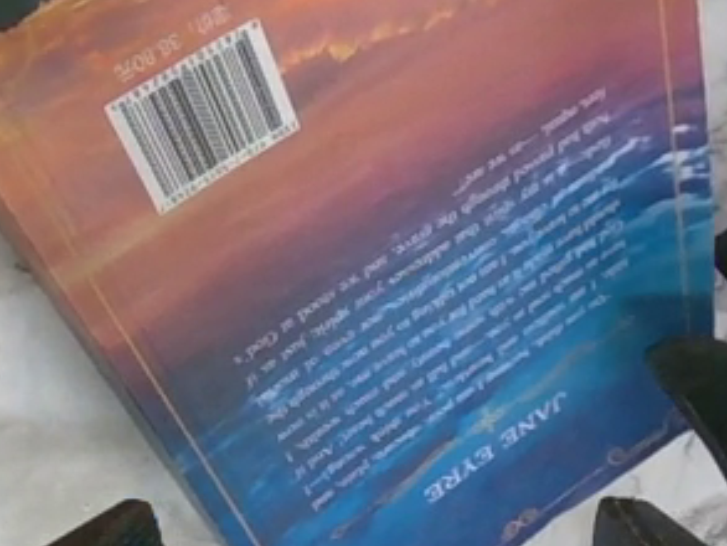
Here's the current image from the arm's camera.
Which lies at a shorter distance from the camera: the point at x=343, y=507 or the point at x=13, y=83?
(1) the point at x=343, y=507
(2) the point at x=13, y=83
-> 2
Checking: how far is the point at x=375, y=425 from my camera right now?
(1) 25.0 cm
(2) 37.1 cm
-> 1
Could you work out the distance between the point at x=663, y=304 and the point at x=512, y=3?
(1) 15.8 cm
(2) 10.8 cm
(3) 7.3 cm
(4) 23.3 cm
-> 2
